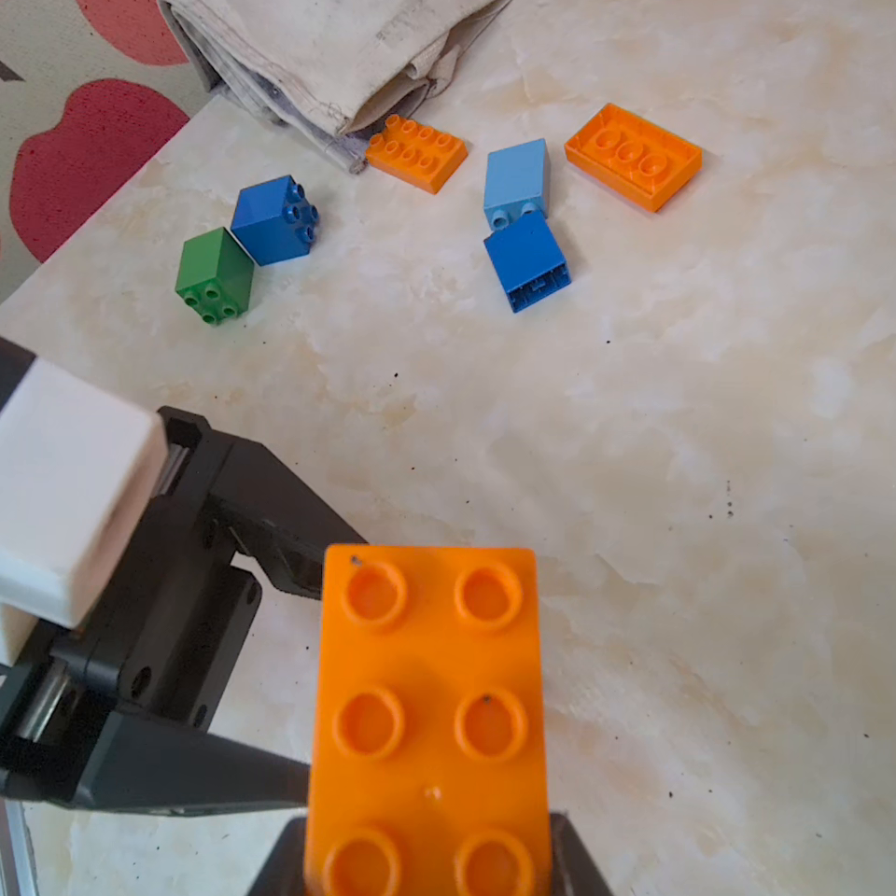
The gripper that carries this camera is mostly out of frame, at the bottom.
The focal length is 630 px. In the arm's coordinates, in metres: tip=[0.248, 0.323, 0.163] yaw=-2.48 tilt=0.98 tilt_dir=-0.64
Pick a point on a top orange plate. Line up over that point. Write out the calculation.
Top orange plate: at (429, 714)
Spot straight below the gripper: (423, 856)
Error right in the picture ≈ 0.007 m
Error up in the picture ≈ 0.016 m
Picture right, in the arm's axes = (cos(yaw), sin(yaw)) = (cos(-2.48), sin(-2.48)) = (-0.789, -0.614)
Picture up, in the arm's axes = (-sin(yaw), cos(yaw)) = (0.614, -0.789)
Move = error right × picture right + error up × picture up = 0.007 × (-0.789, -0.614) + 0.016 × (0.614, -0.789) = (0.004, -0.017) m
Target = tip + move = (0.248, 0.323) + (0.004, -0.017) = (0.252, 0.306) m
Length of the move = √(0.004² + (-0.017)²) = 0.017 m
Lined up before the move (within 0.02 m)? 0.017 < 0.02, so yes
